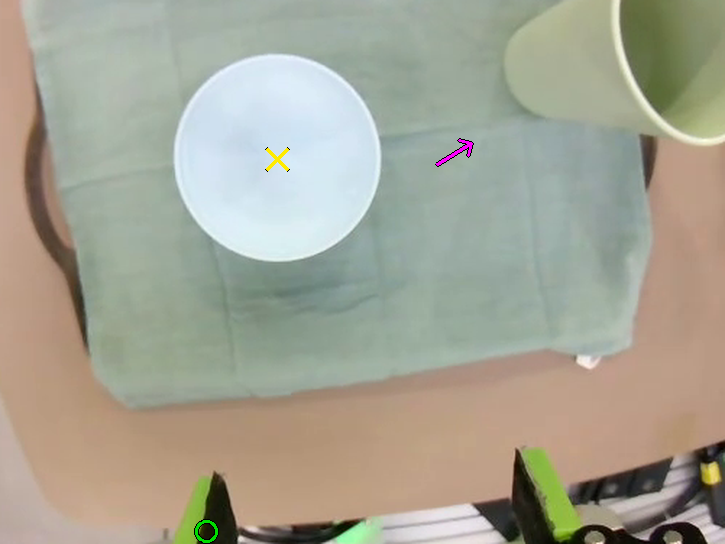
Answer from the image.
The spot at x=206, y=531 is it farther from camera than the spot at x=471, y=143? nope
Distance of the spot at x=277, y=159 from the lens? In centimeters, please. Around 29.1 cm.
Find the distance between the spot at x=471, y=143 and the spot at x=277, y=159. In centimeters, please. Estimated: 12.9 cm.
